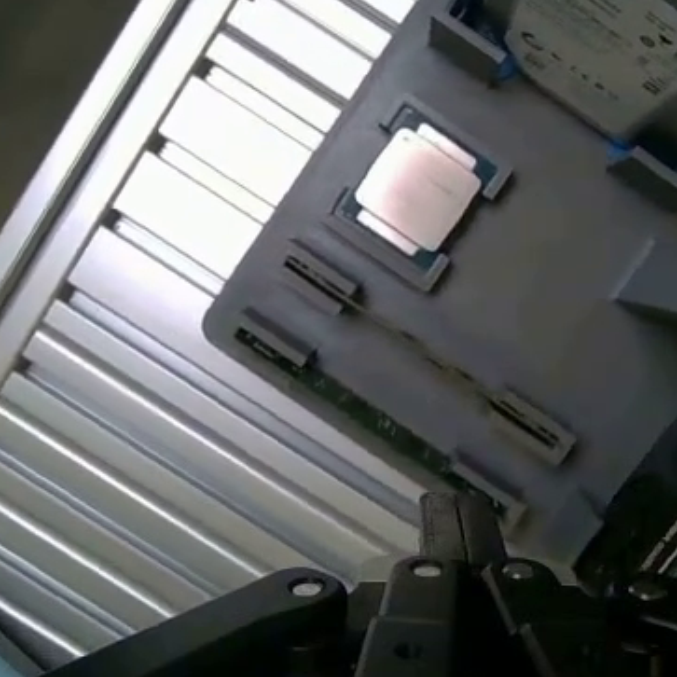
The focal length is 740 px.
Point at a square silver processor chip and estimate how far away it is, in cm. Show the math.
Position in the image: (420, 185)
Endpoints: (384, 240), (451, 140)
Apparent size = √((451 − 384)² + (240 − 140)²) = 120 px
Actual size ≈ 5.0 cm
Depth = focal length × actual size ÷ apparent size = 740 × 5.0 ÷ 120 = 30.8 cm
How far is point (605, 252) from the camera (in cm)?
31.8
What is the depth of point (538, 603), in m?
0.101
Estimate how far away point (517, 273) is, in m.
0.319
